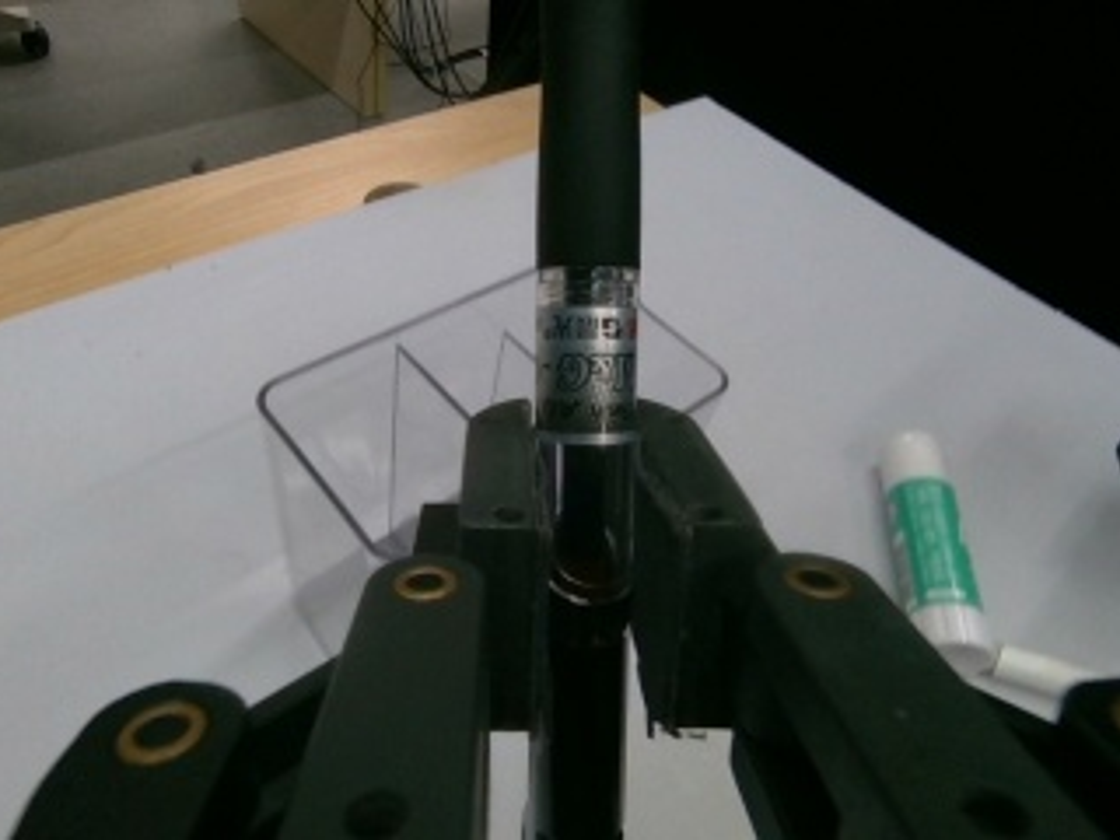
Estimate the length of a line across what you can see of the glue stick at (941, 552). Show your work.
Real span ~ 2.4 cm
Edge pixels: (899, 564), (966, 546)
Span in pixels = sqrt((966 - 899)**2 + (564 - 546)**2) = 69 px
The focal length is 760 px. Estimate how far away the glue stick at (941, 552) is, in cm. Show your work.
Distance from the camera = focal length * real span / span in pixels = 760 * 2.4 / 69 = 26.4 cm
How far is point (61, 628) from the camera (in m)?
0.244
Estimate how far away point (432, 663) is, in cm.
6.0
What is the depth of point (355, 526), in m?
0.165
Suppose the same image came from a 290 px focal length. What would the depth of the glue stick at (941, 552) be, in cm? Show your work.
Distance from the camera = focal length * real span / span in pixels = 290 * 2.4 / 69 = 10.1 cm
